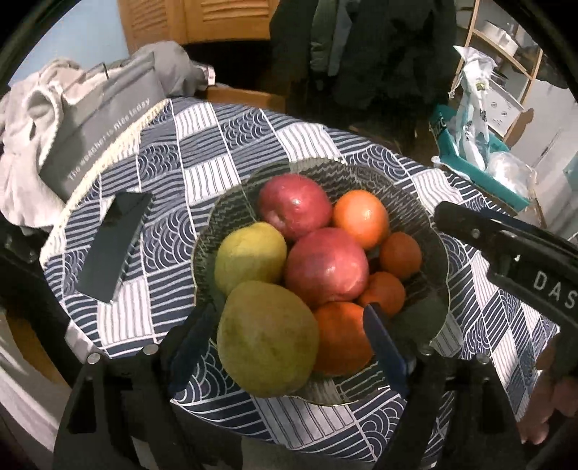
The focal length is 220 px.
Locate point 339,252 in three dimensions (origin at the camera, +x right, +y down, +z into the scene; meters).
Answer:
(0.040, 0.007, 0.168)

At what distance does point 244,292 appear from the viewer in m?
0.13

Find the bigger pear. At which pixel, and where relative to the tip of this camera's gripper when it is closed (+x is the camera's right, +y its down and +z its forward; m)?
(267, 336), offset (-0.010, 0.014, -0.021)

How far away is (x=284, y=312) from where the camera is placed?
0.12 m

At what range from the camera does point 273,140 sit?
292 millimetres

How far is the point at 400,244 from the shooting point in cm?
19.4

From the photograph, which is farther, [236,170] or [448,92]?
[448,92]

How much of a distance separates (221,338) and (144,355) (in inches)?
2.31

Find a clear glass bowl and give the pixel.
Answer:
(324, 161)

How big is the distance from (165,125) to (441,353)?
520 mm

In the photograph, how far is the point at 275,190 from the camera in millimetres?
201

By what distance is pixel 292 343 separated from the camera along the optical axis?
0.11 m

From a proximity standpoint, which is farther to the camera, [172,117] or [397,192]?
[172,117]

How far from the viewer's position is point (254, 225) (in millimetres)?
198

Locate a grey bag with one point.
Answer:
(105, 119)

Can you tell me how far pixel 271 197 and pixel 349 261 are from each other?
9.2cm

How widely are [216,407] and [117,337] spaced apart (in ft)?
0.41

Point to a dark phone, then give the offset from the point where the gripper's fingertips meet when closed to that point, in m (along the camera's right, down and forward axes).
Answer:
[112,245], offset (-0.220, -0.033, 0.084)

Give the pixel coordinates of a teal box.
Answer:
(481, 151)

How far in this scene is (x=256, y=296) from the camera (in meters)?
0.13

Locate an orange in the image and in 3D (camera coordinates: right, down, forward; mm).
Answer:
(342, 336), at (39, 65, 142)

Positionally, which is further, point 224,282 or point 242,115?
point 242,115

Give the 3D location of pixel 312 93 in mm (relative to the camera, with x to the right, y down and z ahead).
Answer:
(74, -441, 538)
